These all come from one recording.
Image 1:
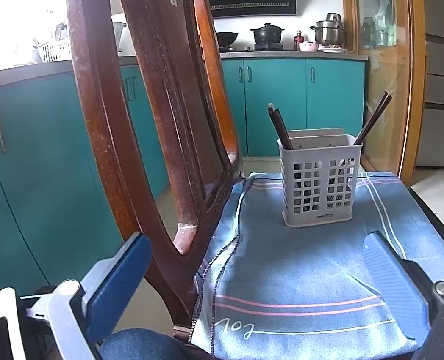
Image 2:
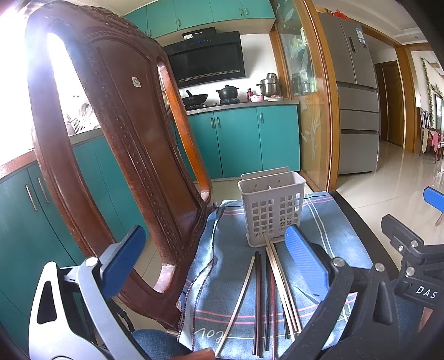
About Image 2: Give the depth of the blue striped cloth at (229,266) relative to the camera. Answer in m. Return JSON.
{"estimate_m": 0.348}
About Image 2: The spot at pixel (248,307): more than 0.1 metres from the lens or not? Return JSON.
{"estimate": true}
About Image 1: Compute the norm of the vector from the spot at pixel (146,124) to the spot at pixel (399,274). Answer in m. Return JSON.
{"estimate_m": 1.330}
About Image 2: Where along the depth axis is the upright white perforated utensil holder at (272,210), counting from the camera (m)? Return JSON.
{"estimate_m": 0.355}
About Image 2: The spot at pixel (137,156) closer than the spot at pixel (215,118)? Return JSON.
{"estimate": true}
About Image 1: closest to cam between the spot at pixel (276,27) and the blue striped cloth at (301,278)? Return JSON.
{"estimate": "blue striped cloth at (301,278)"}
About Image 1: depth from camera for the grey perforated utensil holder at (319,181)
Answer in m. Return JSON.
{"estimate_m": 0.433}
